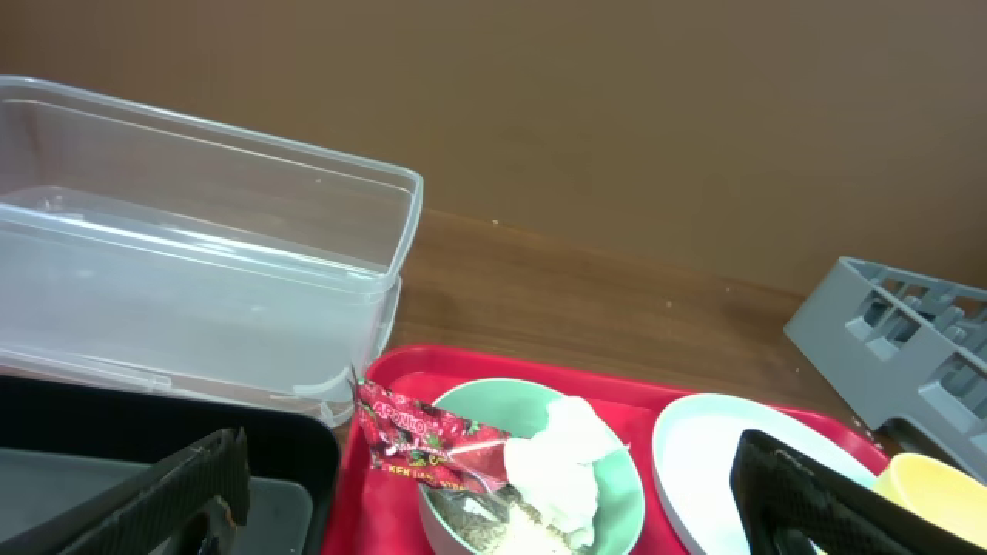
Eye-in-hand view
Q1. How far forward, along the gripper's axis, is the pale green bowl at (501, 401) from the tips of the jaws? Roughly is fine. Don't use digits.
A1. Seventeen centimetres.

